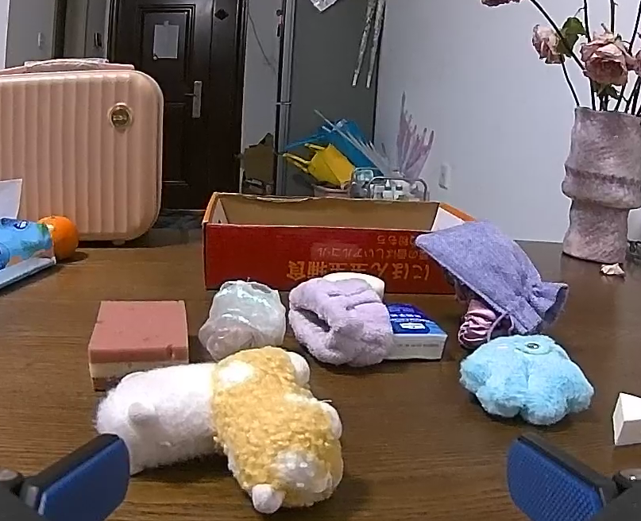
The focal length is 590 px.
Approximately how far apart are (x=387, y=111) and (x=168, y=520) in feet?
9.998

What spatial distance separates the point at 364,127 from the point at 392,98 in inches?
15.75

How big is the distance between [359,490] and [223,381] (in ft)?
0.308

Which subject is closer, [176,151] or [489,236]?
[489,236]

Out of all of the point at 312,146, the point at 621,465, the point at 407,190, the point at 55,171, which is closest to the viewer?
the point at 621,465

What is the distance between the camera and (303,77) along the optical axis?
3286 mm

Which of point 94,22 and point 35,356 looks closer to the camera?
point 35,356

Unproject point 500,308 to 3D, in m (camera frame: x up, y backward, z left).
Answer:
(-0.040, -0.488, -0.153)

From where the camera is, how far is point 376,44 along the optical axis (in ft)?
10.804

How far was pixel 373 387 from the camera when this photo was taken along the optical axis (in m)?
0.429

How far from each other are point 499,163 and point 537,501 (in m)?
1.786

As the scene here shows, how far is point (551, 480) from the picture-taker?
0.115 meters

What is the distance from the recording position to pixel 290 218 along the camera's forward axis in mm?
844

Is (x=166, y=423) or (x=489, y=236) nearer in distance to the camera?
(x=166, y=423)

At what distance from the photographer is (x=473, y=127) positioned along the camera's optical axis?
199.0 cm

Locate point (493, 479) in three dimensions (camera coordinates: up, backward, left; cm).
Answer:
(-12.5, -31.6, -10.0)

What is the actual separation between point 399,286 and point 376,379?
0.221m

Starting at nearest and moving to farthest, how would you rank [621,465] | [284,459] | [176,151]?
[284,459] < [621,465] < [176,151]

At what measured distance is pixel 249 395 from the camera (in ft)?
0.968

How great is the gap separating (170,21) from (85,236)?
4551 mm

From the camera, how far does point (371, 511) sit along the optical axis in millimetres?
286

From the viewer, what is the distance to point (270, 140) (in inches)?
186.69

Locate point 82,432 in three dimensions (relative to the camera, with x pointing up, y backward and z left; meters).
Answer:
(-0.105, -0.337, 0.148)
